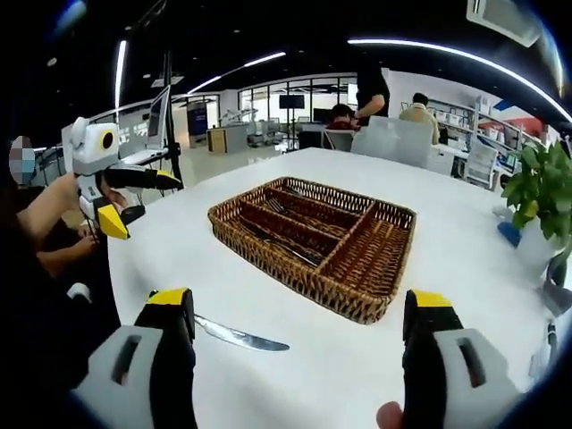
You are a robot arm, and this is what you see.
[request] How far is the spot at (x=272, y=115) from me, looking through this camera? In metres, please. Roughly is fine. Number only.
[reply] 5.33
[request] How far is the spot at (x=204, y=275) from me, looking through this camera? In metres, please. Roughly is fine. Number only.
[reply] 0.26
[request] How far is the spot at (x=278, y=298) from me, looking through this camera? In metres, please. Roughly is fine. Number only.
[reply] 0.23
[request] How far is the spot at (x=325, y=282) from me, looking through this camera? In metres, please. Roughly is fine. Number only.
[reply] 0.20
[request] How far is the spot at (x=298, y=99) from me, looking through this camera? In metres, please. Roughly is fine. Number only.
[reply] 3.74
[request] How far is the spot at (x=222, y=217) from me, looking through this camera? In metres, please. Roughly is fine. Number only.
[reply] 0.39
